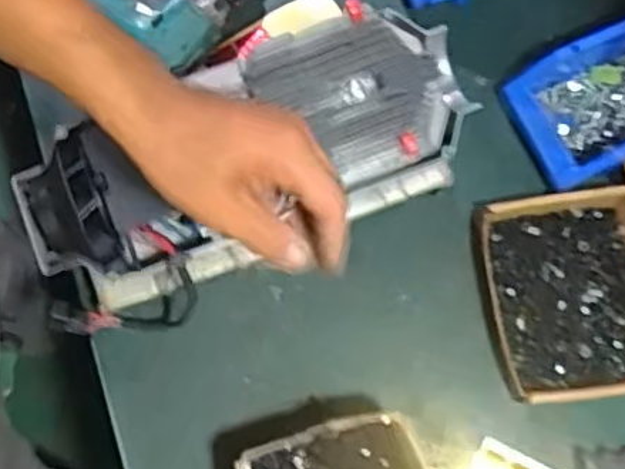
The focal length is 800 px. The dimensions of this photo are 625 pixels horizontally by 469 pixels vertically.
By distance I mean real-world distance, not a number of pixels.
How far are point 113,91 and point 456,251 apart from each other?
0.426m

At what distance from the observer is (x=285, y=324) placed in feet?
2.458

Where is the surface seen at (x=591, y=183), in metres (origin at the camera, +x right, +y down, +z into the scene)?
(0.251, -0.047, 0.750)

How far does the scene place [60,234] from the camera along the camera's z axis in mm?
628

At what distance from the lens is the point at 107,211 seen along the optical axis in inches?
23.40

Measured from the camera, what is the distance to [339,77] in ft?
2.023

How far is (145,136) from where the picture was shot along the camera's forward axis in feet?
1.408

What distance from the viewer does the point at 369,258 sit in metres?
0.766

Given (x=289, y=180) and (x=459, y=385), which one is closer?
(x=289, y=180)

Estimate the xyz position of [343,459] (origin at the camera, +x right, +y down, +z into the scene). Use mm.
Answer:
(25, 192, 695)

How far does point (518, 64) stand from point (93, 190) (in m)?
0.444

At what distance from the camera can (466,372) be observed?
2.435 feet

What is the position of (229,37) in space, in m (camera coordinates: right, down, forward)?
(-0.085, -0.200, 0.809)

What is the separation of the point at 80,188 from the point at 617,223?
491mm

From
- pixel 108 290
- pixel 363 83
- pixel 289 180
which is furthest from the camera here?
pixel 108 290

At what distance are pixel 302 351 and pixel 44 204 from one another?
273 mm

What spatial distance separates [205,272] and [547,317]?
0.313 m

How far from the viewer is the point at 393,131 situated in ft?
1.999

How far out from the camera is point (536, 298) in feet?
2.474

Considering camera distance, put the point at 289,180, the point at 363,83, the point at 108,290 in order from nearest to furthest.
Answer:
the point at 289,180
the point at 363,83
the point at 108,290

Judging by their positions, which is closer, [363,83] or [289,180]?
[289,180]
